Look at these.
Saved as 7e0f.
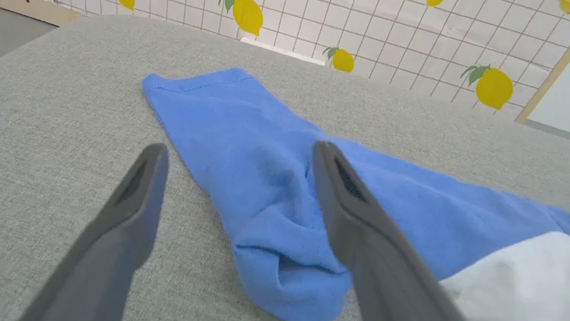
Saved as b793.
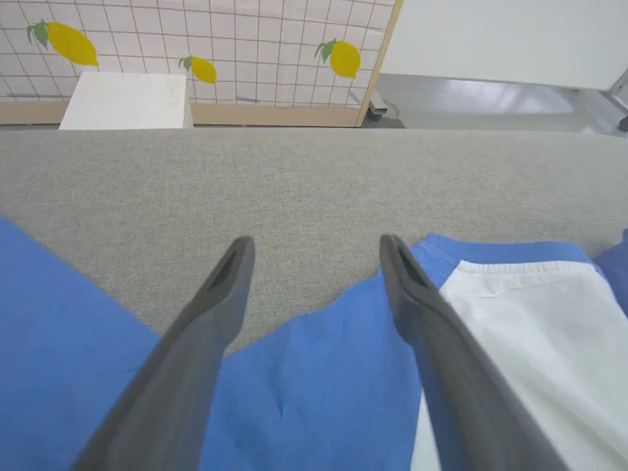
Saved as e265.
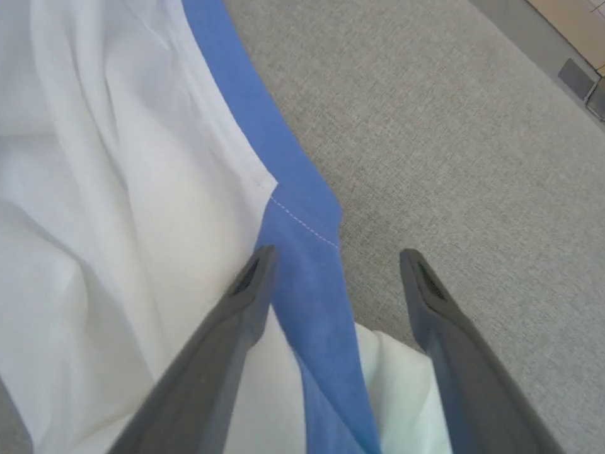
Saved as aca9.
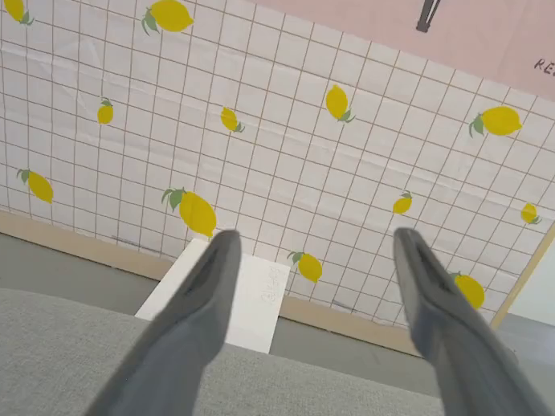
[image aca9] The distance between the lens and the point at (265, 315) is 705 millimeters.
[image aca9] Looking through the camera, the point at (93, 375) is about 286 millimeters away.
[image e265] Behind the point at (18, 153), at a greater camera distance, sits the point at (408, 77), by 27 millimeters.
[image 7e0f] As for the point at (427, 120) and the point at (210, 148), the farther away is the point at (427, 120).
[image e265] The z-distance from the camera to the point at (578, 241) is 152 millimeters.
